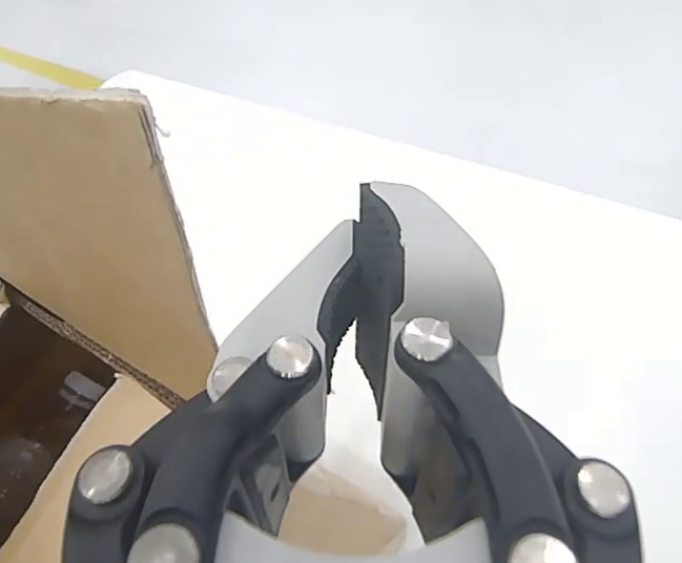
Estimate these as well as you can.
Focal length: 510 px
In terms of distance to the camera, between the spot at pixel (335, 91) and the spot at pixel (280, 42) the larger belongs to the spot at pixel (280, 42).
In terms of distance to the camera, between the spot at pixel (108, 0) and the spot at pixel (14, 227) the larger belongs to the spot at pixel (108, 0).
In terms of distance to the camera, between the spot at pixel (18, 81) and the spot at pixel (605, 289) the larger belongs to the spot at pixel (18, 81).
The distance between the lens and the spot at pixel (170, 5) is 7.7 feet.
